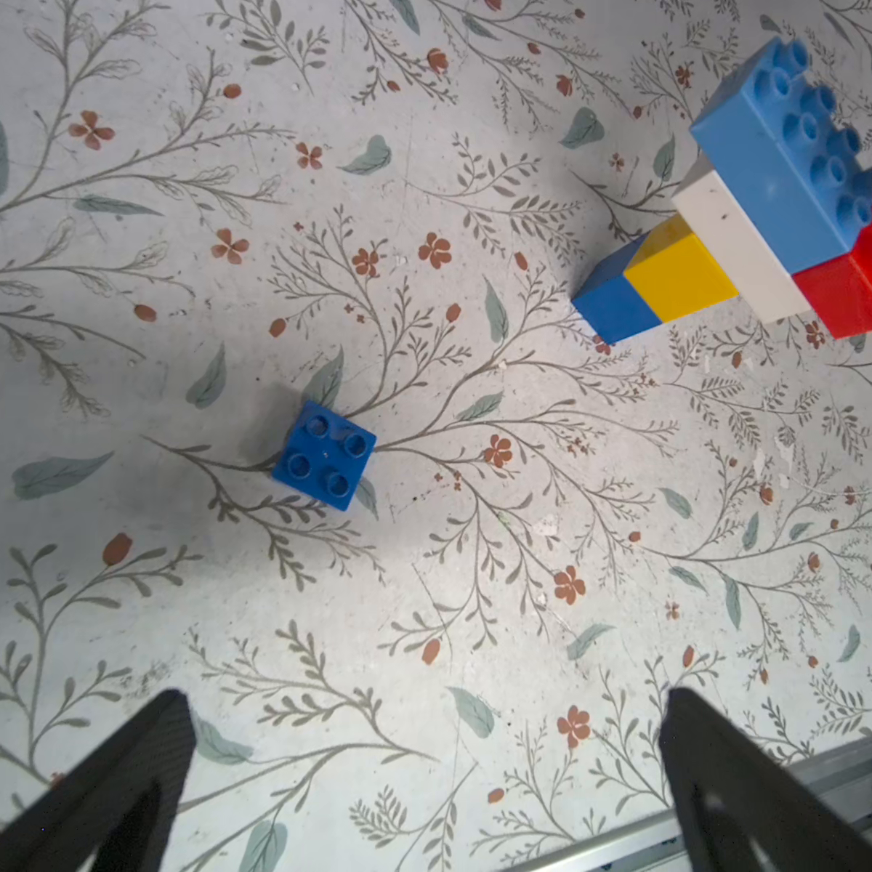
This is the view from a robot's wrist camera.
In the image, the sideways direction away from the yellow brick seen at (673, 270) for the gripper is left.
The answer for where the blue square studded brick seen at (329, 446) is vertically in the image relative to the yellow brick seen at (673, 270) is down.
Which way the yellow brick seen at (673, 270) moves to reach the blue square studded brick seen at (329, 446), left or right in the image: left.
